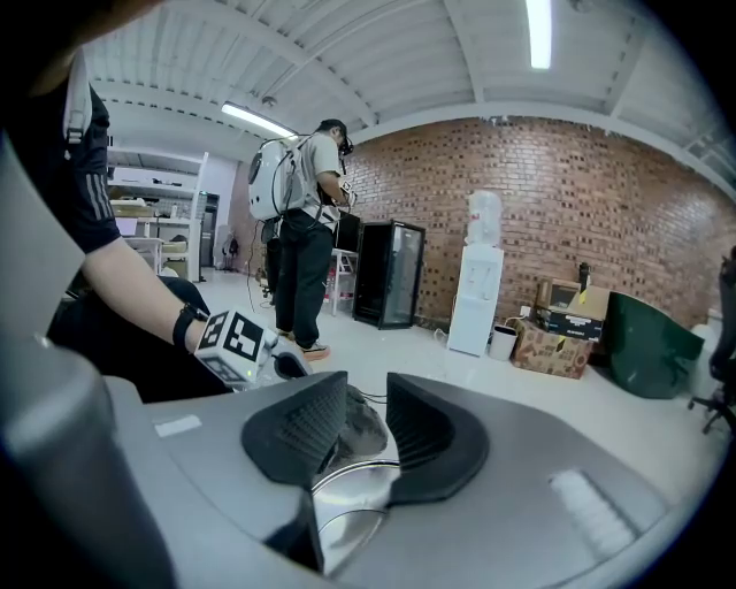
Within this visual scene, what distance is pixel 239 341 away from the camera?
0.18m

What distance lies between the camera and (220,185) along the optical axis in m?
4.42

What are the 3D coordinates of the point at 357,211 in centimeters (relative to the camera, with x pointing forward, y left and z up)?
(236.5, 16.5, 111.5)

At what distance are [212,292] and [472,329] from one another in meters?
3.50

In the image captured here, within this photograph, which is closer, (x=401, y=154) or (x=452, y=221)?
(x=452, y=221)

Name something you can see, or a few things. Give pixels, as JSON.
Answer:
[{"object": "trash bag", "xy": [360, 422]}]

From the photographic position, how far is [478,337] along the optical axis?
1.20 m

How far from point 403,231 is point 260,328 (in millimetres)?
1620

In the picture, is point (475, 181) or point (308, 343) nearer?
point (308, 343)

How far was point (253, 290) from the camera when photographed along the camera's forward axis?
9.210 ft

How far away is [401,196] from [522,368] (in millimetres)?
2136

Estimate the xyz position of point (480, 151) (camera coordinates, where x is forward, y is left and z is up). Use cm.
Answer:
(137.2, -119.4, 147.3)

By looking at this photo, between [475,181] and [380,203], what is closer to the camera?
[475,181]

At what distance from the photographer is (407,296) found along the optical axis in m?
1.81

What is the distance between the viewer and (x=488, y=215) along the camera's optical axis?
3.774 feet

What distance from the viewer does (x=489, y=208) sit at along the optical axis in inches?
44.85

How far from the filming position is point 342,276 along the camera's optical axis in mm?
2100

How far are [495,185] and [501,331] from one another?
1413 mm
